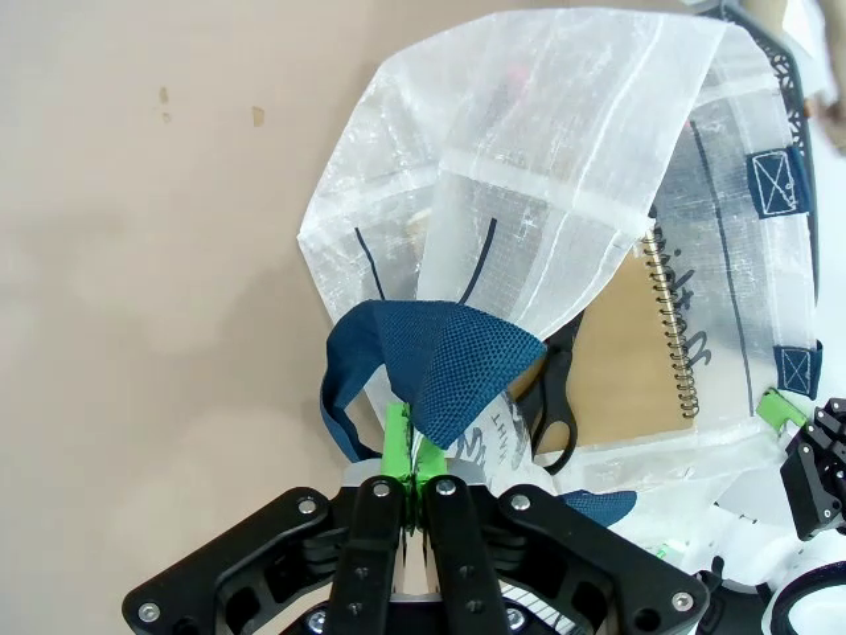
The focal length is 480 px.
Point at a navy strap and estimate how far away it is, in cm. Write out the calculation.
Location: (451, 356)
Edges: (432, 302), (432, 439)
Size in the image = 439 - 302 = 137 px
Real size ≈ 4.1 cm
Distance = focal length × real size / size in the image = 480 × 4.1 / 137 = 14.4 cm
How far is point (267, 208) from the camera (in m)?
0.265
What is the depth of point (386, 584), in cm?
7.8
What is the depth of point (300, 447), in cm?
29.2
